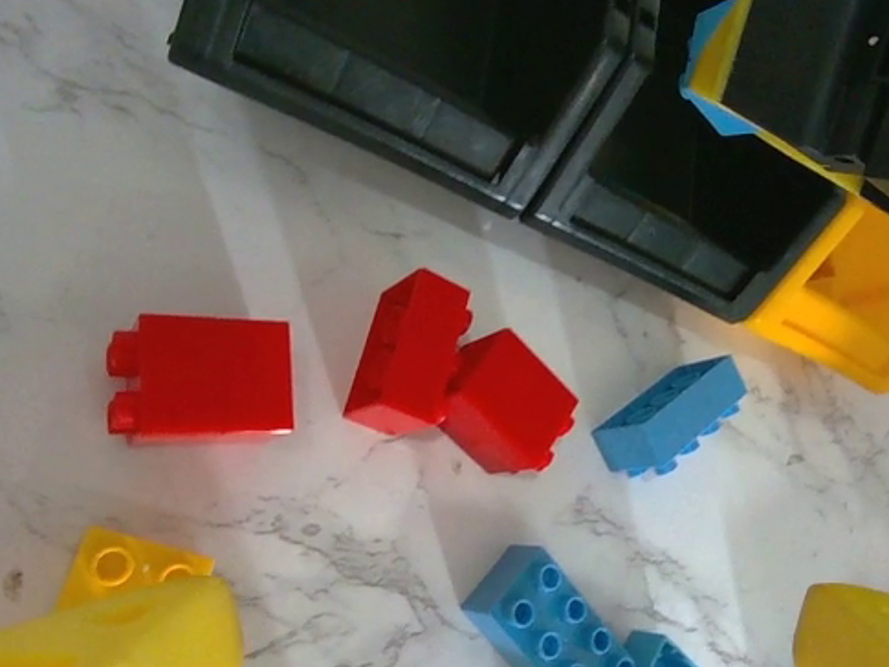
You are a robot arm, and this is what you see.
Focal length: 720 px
[request] Tell me, which is closer to the gripper's fingertips: the lone blue brick located at (666, 416) or the red brick located at (202, 376)? Format: JSON
[reply] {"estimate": "red brick"}
[request] Is the long blue brick located at (545, 623) positioned on the right or on the left of the red brick located at (202, 376), as seen in the image? Format: JSON
[reply] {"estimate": "right"}
[request] Can you tell me whether moving the gripper 0.18 m forward would bring its fingertips beyond the long blue brick located at (545, 623)? Format: JSON
[reply] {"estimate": true}
[request] To get to the red brick located at (202, 376), what vertical direction in the photo does the long blue brick located at (545, 623) need to move in? Format: JSON
[reply] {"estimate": "up"}
